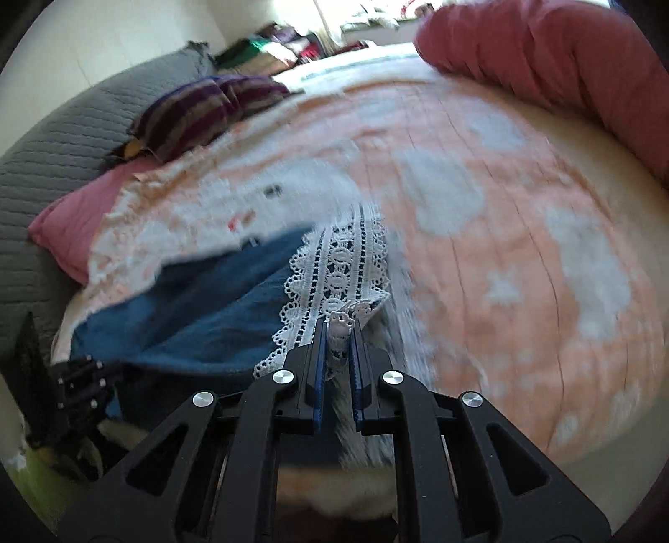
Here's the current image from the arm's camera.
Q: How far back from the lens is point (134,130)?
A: 22.6in.
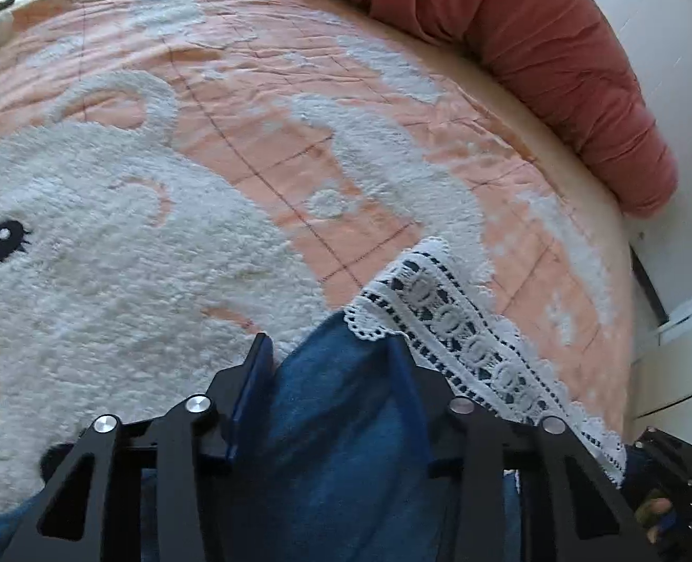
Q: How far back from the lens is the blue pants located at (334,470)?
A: 3.7in.
